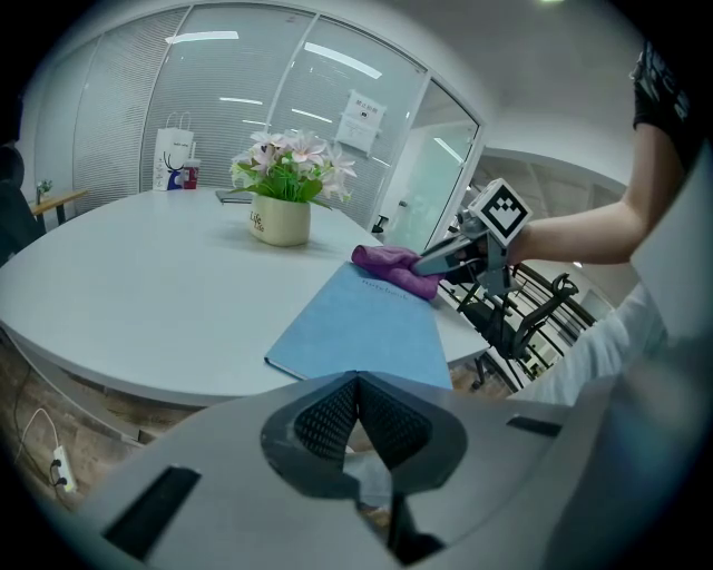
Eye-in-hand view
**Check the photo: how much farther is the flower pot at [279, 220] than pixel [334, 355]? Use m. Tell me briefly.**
Compared with pixel [334, 355], the flower pot at [279, 220] is farther from the lens by 0.13 m.

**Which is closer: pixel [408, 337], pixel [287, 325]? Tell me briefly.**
Comparing pixel [408, 337] and pixel [287, 325], the smaller distance from the camera belongs to pixel [287, 325].

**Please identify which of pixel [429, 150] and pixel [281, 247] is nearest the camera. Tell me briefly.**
Of pixel [429, 150] and pixel [281, 247], the lower depth value goes to pixel [281, 247].

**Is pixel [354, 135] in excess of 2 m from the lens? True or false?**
false

